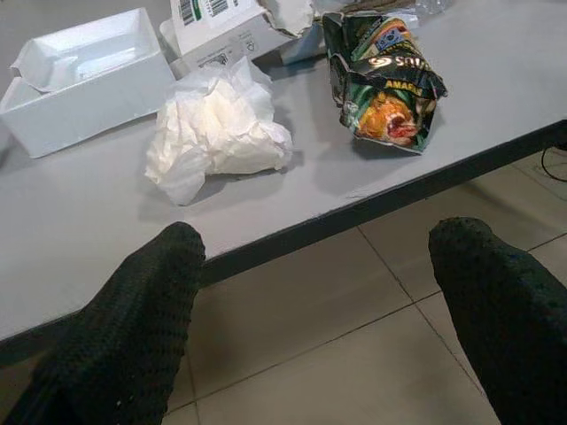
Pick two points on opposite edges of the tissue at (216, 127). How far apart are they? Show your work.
True span ≈ 6.6 cm
Opposite edges: (146, 154), (272, 106)
Span in the image = √((272 - 146)² + (154 - 106)²) = 135 px
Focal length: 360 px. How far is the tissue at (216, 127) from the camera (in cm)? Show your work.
Depth = focal length × true span / span in the image = 360 × 6.6 / 135 = 17.6 cm
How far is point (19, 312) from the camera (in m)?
0.151
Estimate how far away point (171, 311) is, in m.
0.076
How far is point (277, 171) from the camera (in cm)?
18.5
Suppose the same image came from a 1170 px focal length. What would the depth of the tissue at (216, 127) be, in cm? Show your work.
Depth = focal length × true span / span in the image = 1170 × 6.6 / 135 = 57.2 cm
